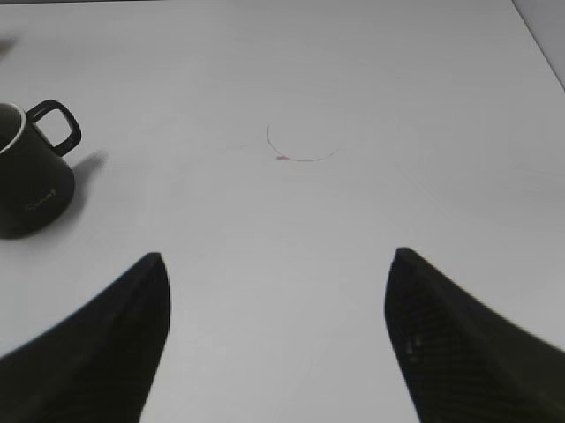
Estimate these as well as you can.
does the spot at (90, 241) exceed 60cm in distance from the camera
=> No.
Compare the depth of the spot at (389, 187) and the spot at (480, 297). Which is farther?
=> The spot at (389, 187).
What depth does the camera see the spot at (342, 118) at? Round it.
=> 46cm.
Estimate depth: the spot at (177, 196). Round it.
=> 41cm.
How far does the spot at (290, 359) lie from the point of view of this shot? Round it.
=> 31cm.
